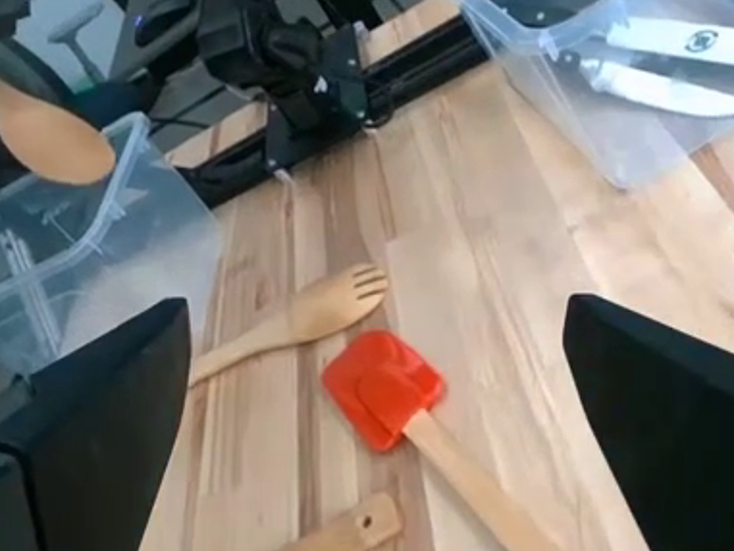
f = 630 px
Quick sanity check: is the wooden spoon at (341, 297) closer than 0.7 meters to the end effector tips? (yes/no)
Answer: Yes
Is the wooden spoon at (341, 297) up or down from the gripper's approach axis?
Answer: Down
